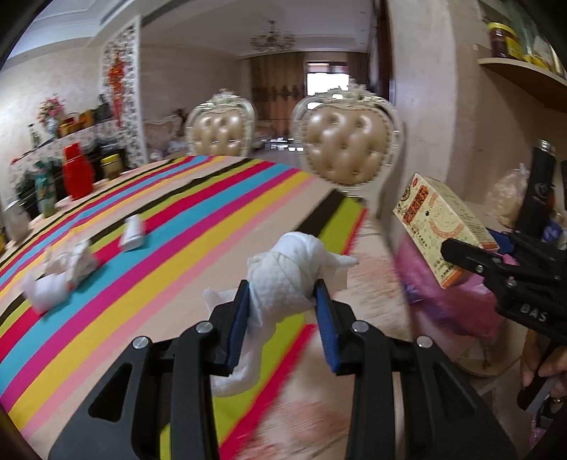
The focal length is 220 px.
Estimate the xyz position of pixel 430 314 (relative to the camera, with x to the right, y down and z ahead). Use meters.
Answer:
(0.195, 0.110, 0.228)

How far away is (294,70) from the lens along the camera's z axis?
4.178 metres

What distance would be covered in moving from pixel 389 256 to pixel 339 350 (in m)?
0.247

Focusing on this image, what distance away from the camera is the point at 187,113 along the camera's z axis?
3.329 metres

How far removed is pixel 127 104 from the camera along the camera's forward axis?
5.544ft

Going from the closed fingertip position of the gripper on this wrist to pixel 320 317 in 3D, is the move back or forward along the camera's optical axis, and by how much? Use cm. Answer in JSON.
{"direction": "back", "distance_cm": 3.4}

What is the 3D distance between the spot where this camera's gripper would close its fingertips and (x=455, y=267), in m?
0.135

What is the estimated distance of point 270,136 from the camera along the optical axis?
15.601 feet

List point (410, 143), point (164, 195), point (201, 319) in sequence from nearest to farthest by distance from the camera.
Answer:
point (201, 319) → point (164, 195) → point (410, 143)

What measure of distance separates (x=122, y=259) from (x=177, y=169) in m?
0.549

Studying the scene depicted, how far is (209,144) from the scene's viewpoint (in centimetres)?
126.8

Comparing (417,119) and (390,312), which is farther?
(417,119)

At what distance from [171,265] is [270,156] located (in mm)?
4001

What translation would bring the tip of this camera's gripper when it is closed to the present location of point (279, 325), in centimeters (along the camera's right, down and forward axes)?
(-0.4, 5.4, 6.5)

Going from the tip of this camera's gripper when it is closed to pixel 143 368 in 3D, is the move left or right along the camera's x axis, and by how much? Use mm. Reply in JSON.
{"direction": "left", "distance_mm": 46}

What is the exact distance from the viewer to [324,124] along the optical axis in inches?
36.52

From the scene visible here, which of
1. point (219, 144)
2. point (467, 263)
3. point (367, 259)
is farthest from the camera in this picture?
point (219, 144)

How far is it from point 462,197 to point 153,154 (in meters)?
2.825

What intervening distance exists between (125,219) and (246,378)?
0.475m

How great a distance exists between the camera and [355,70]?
3.613 metres

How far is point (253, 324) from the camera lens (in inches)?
4.08

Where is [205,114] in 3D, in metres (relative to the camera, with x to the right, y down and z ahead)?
(-0.523, -0.789, 1.236)

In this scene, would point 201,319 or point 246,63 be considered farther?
point 246,63

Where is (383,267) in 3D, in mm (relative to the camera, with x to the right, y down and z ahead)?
(130, 46, 263)

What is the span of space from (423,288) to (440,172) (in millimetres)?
390

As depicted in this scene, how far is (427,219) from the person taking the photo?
0.532 ft
